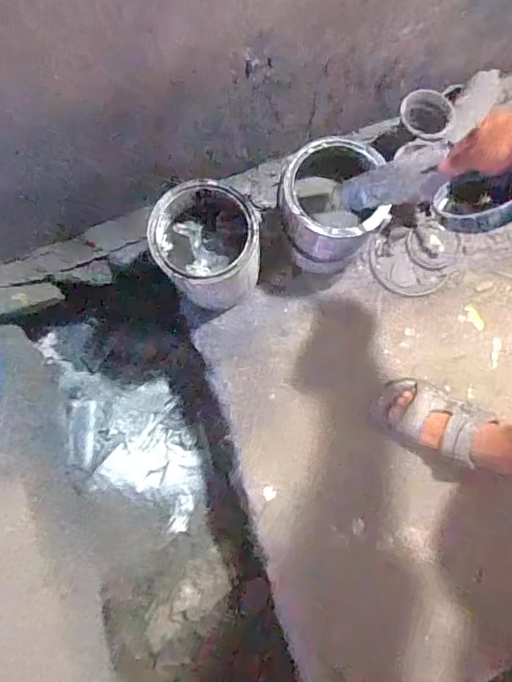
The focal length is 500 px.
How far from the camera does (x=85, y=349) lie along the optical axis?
3.895 feet

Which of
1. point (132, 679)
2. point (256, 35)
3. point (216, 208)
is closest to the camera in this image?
point (256, 35)

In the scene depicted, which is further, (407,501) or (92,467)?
(92,467)

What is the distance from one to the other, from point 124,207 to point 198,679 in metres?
0.937

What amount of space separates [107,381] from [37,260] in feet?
1.075

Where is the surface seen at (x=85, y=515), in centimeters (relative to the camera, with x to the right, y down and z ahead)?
(-35.8, 36.3, 108.0)

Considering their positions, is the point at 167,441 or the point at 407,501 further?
the point at 167,441

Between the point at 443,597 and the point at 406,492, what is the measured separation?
197mm

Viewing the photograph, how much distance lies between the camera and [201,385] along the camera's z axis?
44.15 inches

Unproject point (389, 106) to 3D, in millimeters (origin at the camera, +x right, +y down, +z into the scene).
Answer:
(247, -435, 885)

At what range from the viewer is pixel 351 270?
92.6cm

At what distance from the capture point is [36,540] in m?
1.051

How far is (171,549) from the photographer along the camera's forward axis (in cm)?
110.1

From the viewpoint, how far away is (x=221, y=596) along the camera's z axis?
1.087m

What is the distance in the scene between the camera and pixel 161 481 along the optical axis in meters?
1.104

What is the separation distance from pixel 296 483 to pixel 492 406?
0.362 m

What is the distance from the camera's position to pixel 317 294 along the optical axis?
3.041 feet

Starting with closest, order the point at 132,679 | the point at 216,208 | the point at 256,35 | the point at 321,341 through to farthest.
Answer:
1. the point at 256,35
2. the point at 216,208
3. the point at 321,341
4. the point at 132,679

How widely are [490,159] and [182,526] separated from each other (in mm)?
935

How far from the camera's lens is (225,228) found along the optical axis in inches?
32.64

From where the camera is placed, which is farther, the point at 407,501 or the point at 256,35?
the point at 407,501

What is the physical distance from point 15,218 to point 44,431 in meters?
0.444

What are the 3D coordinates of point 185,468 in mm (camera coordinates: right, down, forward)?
(-152, 274, 1107)
